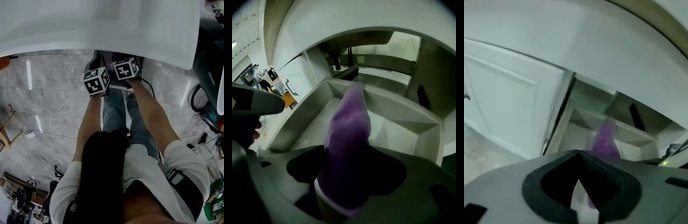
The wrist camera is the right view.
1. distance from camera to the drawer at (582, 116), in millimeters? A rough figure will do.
204 mm from the camera.
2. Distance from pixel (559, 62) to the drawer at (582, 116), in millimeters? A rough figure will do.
Roughly 122 mm in a straight line.
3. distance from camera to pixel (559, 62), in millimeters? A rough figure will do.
About 112 mm.
